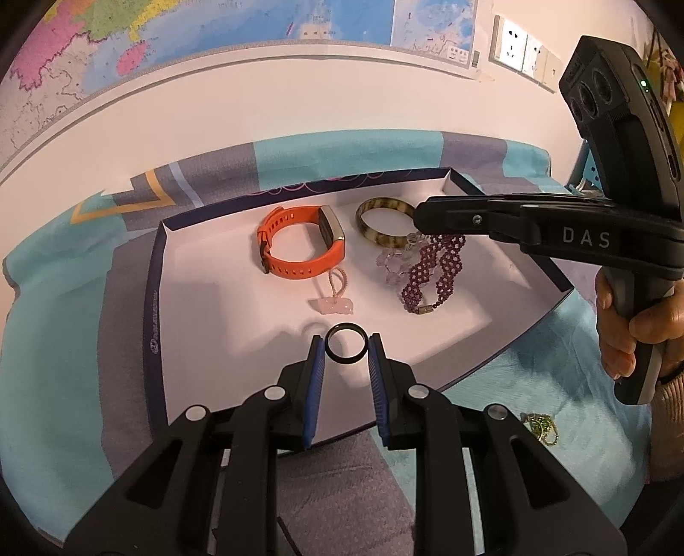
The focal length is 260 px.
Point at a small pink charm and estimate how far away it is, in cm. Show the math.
Position in the image: (328, 306)
Edge pixels: (314, 305), (352, 305)
Size in the image = 352 − 314 = 38 px
True size ≈ 2.5 cm
Distance from the camera = focal length × true size ÷ size in the image = 260 × 2.5 ÷ 38 = 17.1 cm
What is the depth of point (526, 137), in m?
0.391
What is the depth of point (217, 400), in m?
0.122
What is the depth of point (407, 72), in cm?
24.5
